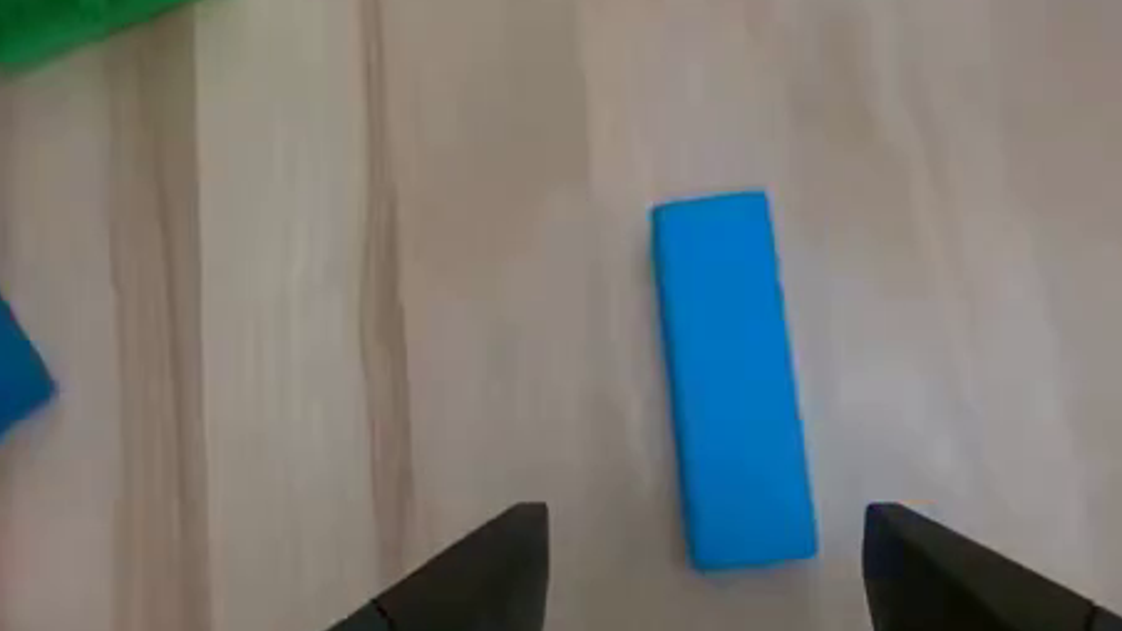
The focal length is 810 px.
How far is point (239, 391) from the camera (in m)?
0.179
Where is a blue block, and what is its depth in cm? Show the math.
Pixel: (721, 306)
Edge pixels: (705, 200), (755, 564)
Size in the image = √((755 − 705)² + (564 − 200)²) = 367 px
True size ≈ 7.4 cm
Distance from the camera = focal length × true size / size in the image = 810 × 7.4 / 367 = 16.3 cm
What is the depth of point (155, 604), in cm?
17.3
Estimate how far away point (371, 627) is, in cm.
6.9
